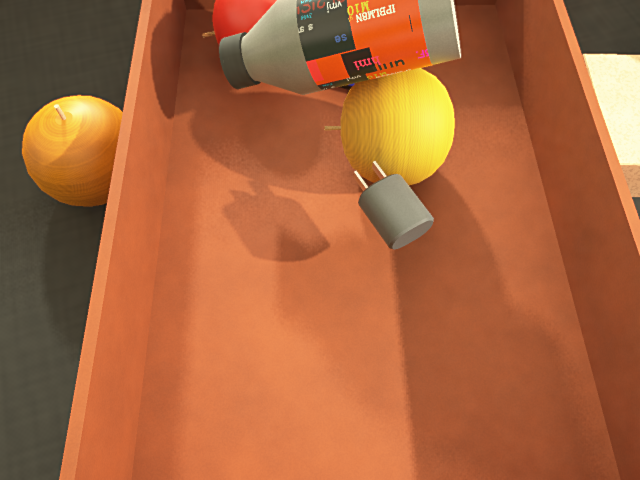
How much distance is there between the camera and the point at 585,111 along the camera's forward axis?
30.6 cm

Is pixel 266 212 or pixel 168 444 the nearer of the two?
pixel 168 444

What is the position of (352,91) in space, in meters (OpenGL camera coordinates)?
(0.019, 0.087, -0.323)

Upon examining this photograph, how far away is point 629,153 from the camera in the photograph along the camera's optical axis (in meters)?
0.334

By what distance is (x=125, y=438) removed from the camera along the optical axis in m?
0.271

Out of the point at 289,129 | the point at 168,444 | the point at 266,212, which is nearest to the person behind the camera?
the point at 168,444

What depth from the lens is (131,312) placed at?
28.5 centimetres

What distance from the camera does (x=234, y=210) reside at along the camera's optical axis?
0.352m

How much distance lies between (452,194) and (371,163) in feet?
0.235

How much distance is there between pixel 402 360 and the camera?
1.010 ft

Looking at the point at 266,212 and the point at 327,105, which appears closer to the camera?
the point at 266,212

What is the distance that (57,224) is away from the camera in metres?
0.350

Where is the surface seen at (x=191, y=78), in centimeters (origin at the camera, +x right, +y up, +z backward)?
(-9.5, 11.9, -40.5)

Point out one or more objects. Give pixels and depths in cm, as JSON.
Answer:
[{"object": "plug", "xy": [393, 209], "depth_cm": 29.1}]

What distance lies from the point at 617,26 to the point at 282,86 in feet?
0.982

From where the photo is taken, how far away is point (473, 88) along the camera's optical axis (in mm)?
402

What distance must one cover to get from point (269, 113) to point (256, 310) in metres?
0.148

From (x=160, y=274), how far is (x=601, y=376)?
0.838 feet
